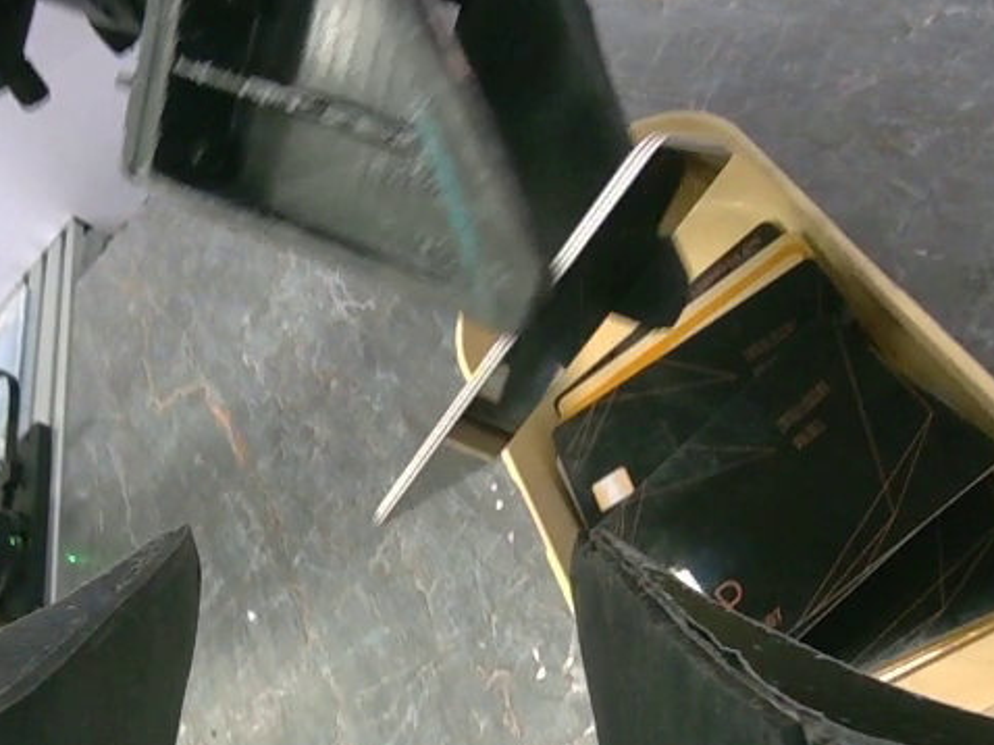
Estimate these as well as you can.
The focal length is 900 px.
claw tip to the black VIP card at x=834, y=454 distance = 12.0 cm
